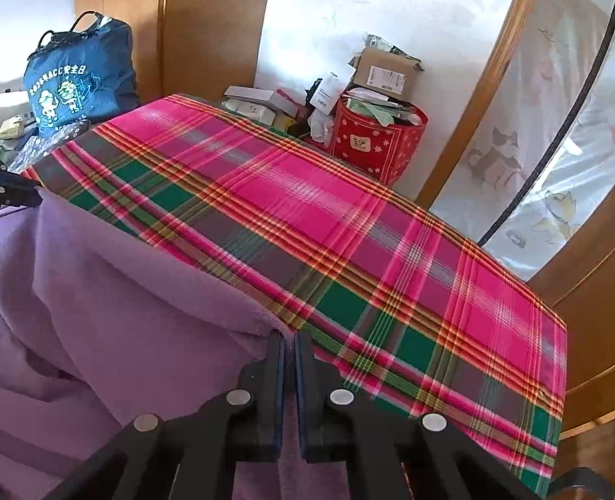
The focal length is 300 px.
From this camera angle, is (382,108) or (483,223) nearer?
(382,108)

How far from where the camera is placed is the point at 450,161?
1096 mm

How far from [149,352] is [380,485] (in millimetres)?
166

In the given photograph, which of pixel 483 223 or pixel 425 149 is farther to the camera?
pixel 483 223

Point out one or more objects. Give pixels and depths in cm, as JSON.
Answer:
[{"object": "lilac fleece garment", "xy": [74, 283], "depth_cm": 17.7}, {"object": "red patterned box", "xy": [377, 140], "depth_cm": 93.8}]

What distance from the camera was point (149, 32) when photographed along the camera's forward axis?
0.697 meters

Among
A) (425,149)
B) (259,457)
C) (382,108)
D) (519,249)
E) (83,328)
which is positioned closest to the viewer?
(259,457)

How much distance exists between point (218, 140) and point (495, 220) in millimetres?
1503

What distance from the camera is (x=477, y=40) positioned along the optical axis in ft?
2.385

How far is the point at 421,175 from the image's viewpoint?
120.5cm

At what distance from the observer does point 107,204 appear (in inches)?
10.51

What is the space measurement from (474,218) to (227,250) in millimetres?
1534

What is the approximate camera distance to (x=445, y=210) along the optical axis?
149.9cm

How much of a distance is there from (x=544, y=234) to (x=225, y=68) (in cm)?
178.0

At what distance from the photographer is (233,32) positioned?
3.236 ft

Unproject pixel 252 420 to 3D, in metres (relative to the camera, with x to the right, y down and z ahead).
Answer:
(-0.014, 0.046, 0.070)

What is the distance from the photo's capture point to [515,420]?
211 millimetres

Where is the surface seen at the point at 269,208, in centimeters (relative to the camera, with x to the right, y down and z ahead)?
(-4.0, -4.5, 31.2)
